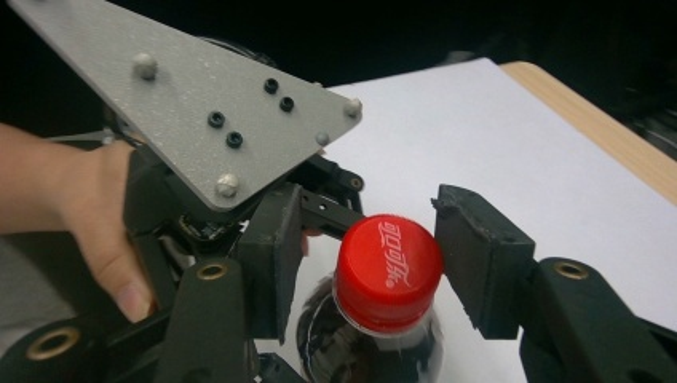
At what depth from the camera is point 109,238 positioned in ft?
0.434

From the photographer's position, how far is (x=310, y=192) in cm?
16.4

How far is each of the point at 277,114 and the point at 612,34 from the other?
1.686m

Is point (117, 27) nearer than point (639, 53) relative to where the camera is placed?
Yes

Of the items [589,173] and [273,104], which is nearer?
[273,104]

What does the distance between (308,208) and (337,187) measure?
0.075ft

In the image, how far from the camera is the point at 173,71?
9.3 centimetres

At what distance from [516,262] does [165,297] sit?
0.112 metres

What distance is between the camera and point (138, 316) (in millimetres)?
123

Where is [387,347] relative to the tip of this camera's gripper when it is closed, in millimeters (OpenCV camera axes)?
(9, 49, 10)

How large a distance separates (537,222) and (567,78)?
4.617 ft

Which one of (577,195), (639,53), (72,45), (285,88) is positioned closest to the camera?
(72,45)

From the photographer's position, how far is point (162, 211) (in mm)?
126

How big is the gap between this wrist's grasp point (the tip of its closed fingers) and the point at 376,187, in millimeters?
275

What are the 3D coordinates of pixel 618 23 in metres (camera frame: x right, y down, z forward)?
(1.031, -0.618, 1.267)

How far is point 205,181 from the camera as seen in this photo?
3.57 inches

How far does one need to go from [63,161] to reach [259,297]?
0.555 feet

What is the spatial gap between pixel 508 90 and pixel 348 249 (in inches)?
19.98

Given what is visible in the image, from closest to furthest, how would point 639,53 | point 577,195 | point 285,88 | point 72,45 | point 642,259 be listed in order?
1. point 72,45
2. point 285,88
3. point 642,259
4. point 577,195
5. point 639,53

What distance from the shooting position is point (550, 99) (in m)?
0.525

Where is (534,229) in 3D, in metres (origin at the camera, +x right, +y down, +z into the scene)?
(0.197, 0.038, 0.347)

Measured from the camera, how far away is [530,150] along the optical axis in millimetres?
426

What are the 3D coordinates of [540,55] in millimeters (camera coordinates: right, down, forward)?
(809, -544, 1376)

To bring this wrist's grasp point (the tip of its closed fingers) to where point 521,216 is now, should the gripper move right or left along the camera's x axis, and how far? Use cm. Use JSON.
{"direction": "right", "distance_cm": 18.1}

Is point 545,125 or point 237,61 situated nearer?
point 237,61

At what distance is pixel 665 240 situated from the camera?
0.339 m

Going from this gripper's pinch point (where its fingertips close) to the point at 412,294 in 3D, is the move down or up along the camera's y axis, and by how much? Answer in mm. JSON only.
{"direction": "down", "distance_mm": 23}
